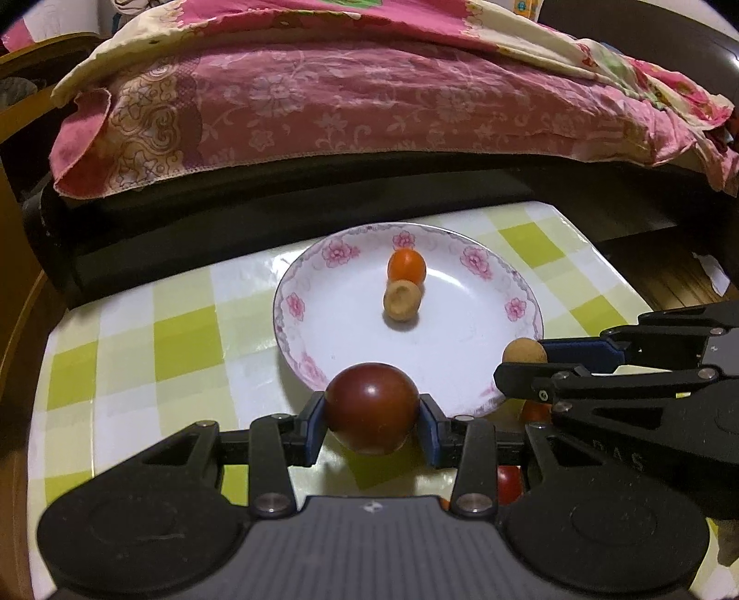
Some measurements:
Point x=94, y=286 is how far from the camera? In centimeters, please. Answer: about 24.0cm
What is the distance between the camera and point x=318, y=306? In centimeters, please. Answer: about 24.8cm
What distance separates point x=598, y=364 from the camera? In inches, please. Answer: about 5.6in
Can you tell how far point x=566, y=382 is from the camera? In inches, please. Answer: about 4.6in
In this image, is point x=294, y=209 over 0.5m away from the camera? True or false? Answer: false
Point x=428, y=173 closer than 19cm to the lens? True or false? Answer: false
